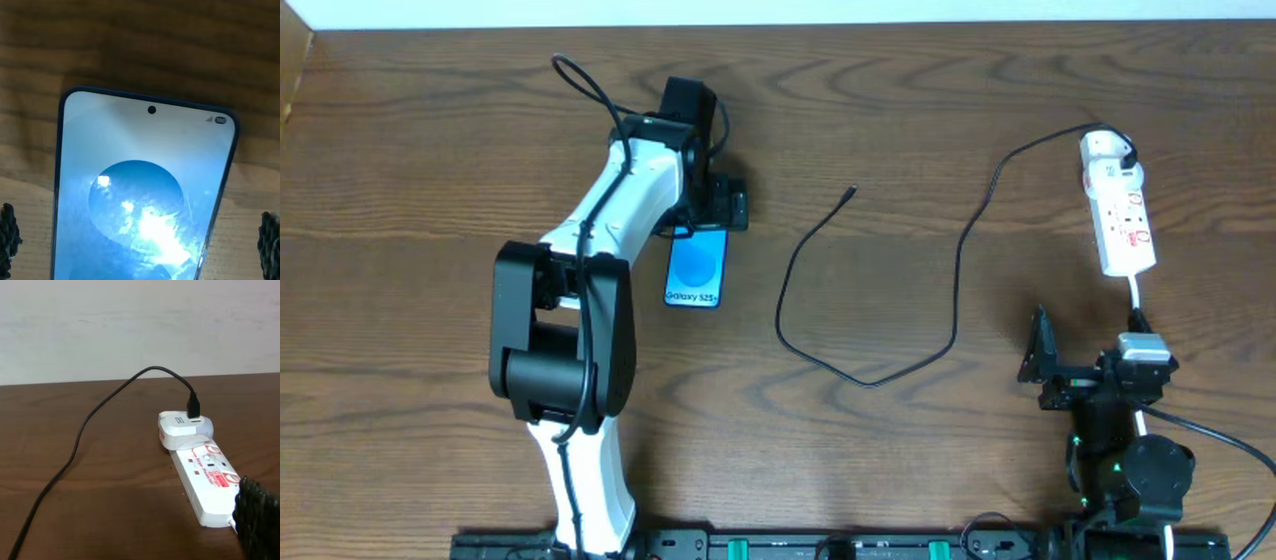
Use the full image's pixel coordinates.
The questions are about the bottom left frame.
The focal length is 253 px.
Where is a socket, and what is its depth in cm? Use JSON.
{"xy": [206, 474], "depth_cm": 29.9}
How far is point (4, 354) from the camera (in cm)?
57.7
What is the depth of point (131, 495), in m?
0.309
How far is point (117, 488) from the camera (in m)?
0.319
